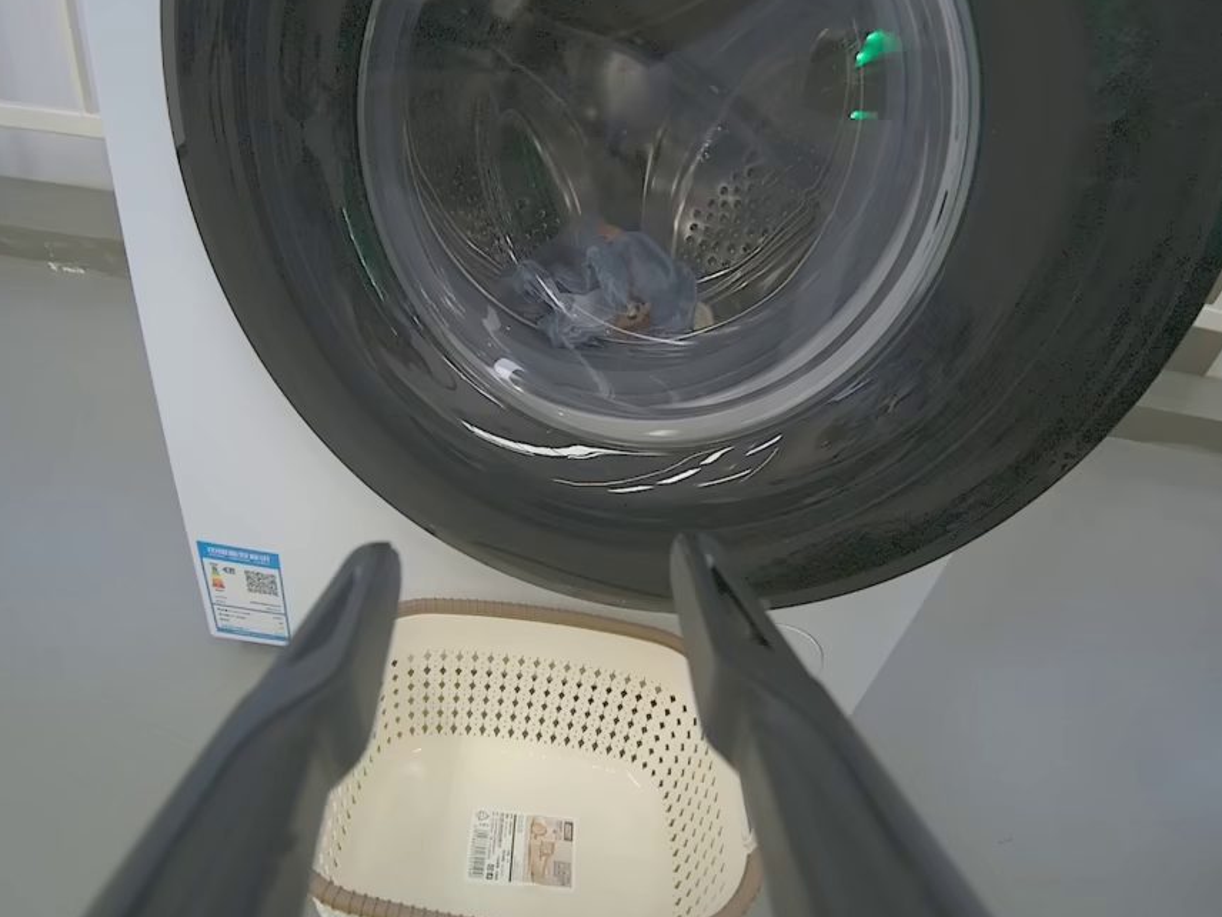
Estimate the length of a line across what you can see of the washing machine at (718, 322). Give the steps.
Real size ≈ 54.7 cm
Endpoints: (142, 322), (1189, 322)
Apparent size = 1189 - 142 = 1047 px
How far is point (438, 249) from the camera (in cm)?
42.5
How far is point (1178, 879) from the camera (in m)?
0.53
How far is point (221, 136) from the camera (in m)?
0.35
